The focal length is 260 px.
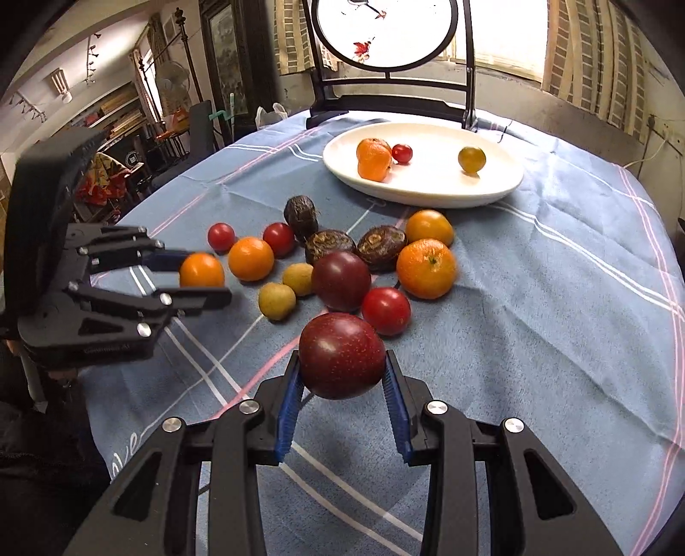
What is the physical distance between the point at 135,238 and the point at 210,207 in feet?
0.583

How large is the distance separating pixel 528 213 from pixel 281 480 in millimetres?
326

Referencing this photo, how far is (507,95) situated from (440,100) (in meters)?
0.702

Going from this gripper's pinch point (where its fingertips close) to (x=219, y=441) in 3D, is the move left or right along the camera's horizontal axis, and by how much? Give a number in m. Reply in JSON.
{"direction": "left", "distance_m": 0.034}

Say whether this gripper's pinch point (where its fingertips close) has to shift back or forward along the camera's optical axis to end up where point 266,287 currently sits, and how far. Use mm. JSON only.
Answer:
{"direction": "forward", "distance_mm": 53}

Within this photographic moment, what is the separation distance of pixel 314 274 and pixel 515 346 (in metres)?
0.140

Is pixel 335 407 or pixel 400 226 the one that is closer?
pixel 335 407

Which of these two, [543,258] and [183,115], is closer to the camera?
[543,258]

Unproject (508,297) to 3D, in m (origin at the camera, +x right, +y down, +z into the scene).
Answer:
(0.125, 0.005, 0.173)

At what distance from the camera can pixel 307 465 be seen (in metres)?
0.116

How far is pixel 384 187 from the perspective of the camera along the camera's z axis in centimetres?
22.4

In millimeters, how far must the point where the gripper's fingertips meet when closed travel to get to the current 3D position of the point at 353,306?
53

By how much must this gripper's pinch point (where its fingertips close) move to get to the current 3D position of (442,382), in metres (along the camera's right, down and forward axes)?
(0.057, 0.018, 0.013)

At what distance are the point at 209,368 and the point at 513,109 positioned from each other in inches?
49.00

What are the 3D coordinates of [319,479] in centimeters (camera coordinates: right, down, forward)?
(-1.3, 9.6, 11.0)

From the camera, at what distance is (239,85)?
120.6 cm

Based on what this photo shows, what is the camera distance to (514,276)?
184 mm

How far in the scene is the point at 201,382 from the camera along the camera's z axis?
0.514ft

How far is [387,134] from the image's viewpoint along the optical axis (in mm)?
363

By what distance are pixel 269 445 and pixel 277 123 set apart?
0.691m

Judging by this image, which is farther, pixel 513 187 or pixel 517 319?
pixel 513 187

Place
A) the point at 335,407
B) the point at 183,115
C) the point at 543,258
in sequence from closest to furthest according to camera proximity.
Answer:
the point at 335,407
the point at 543,258
the point at 183,115

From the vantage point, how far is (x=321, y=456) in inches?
4.72

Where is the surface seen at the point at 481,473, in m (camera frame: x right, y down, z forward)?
(0.073, 0.098, 0.102)

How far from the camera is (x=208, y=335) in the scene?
185mm

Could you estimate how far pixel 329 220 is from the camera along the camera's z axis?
10.30 inches

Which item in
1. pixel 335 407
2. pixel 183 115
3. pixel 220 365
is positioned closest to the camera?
pixel 335 407
